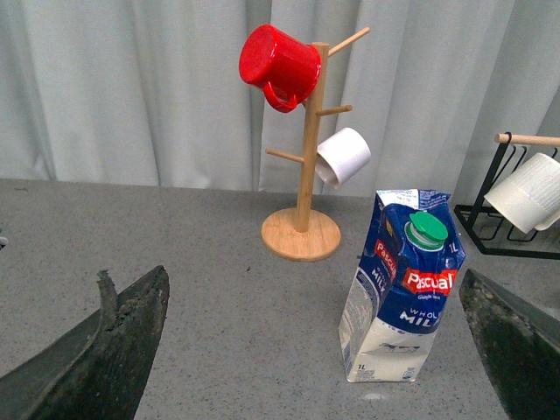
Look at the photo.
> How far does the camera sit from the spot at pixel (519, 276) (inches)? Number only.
21.0
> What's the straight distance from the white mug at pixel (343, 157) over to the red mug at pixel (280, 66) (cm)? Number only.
16.9
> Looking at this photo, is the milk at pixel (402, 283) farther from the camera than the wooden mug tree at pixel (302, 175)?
no
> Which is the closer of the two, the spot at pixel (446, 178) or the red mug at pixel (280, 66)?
red mug at pixel (280, 66)
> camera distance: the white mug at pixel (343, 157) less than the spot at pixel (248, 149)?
yes
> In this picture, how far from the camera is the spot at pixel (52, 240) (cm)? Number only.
53.6
